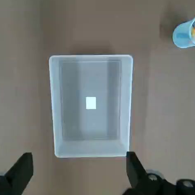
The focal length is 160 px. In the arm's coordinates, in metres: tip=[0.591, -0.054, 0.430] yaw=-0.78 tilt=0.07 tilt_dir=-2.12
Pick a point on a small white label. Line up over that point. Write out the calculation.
Small white label: pixel (91, 102)
Where the gripper would land: (85, 91)
Gap right in the picture: about 0.019 m
Gap up in the picture: about -0.043 m
Picture right, in the arm's axes = (cos(yaw), sin(yaw)) = (cos(-0.78), sin(-0.78)) = (0.711, -0.703)
Picture up, in the arm's axes = (-sin(yaw), cos(yaw)) = (0.703, 0.711)
Move = gap right * picture right + gap up * picture up = 0.019 * (0.711, -0.703) + (-0.043) * (0.703, 0.711) = (-0.017, -0.044) m
Goal = tip + move = (0.591, -0.054) + (-0.017, -0.044) = (0.574, -0.098) m
Length of the move = sqrt((-0.017)^2 + (-0.044)^2) = 0.047 m
Lined up before moving (within 0.02 m)? 0.047 >= 0.02, so no
